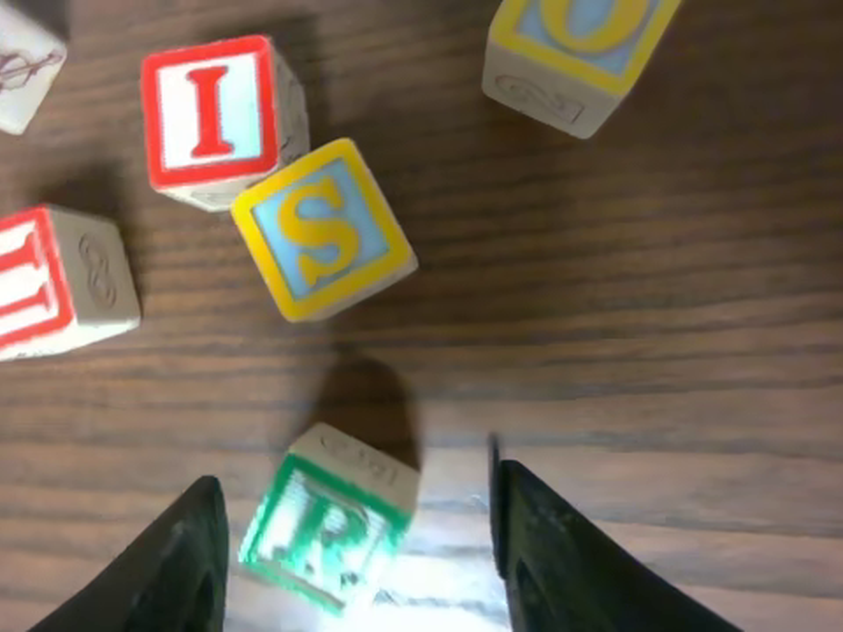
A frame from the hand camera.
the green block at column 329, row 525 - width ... 0.029m.
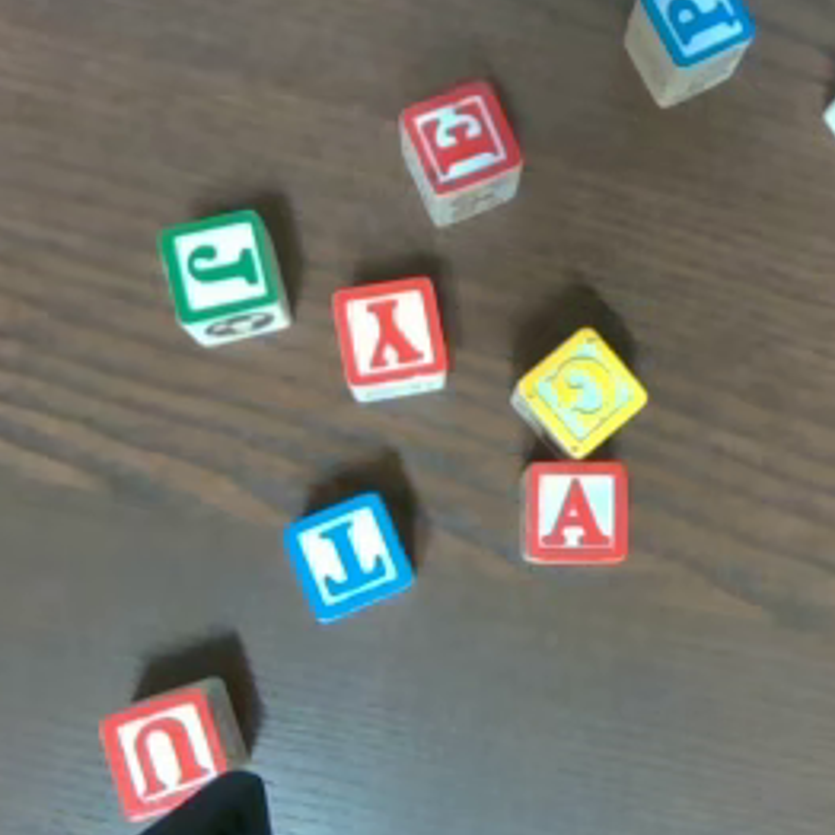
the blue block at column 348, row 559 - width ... 0.031m.
